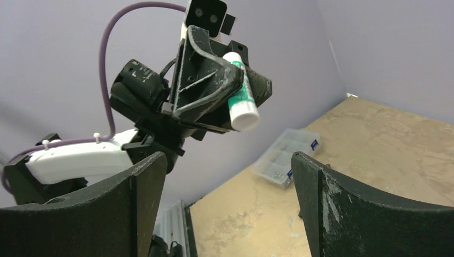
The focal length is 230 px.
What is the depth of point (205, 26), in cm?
26.8
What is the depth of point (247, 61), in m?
0.244
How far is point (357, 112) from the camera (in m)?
0.746
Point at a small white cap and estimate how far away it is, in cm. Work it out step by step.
Location: (244, 117)
Opposite edges: (242, 101), (246, 130)
Span in pixels = √((246 − 242)² + (130 − 101)²) = 29 px
Physical span ≈ 2.0 cm
Depth = focal length × physical span ÷ span in pixels = 230 × 2.0 ÷ 29 = 15.9 cm
